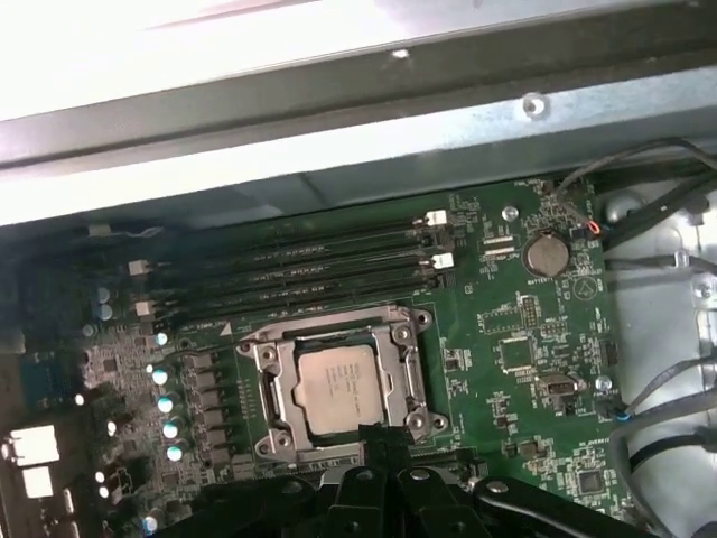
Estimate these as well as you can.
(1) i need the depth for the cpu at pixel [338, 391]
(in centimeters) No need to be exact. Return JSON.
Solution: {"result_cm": 23}
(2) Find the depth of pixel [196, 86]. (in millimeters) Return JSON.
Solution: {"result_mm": 80}
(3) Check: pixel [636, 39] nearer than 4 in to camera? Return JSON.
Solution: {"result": true}
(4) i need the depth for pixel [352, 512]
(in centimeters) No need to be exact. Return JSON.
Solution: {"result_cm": 9}
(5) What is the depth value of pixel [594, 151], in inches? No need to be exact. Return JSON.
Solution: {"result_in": 7}
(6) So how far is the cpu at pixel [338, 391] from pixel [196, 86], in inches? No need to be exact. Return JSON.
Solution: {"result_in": 7}
